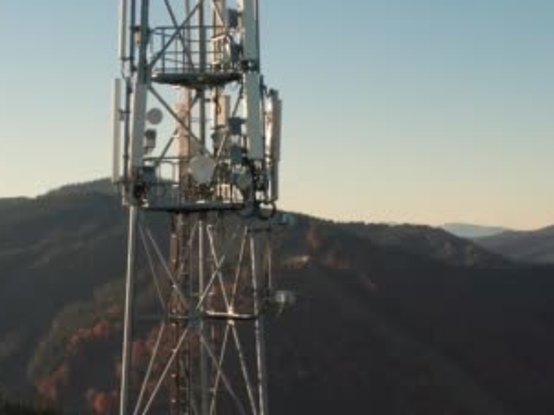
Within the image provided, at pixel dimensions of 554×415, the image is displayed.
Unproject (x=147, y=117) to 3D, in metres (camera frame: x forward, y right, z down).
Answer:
(32.19, -3.84, -2.65)

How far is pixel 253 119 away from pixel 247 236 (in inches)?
151

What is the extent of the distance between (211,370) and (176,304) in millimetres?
2661

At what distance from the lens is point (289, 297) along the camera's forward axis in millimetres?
32856

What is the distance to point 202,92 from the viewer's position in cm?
3372

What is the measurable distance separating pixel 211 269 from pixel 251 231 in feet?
6.58

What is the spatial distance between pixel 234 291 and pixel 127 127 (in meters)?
5.82

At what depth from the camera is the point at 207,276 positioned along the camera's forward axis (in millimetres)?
34534

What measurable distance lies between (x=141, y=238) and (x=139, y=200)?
3.87ft

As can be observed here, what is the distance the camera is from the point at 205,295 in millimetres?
32705

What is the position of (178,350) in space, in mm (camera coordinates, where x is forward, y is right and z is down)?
(32636, -2942, 4236)

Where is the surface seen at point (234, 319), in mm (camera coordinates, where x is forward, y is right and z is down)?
(32789, -1263, 3324)

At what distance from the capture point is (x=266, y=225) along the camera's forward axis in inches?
1284

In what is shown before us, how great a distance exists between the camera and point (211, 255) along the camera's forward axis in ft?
111

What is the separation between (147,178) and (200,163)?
1740 millimetres

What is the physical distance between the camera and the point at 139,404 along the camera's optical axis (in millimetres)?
32336

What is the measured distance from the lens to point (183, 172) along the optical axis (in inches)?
1291

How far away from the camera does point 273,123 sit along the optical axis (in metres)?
32.8
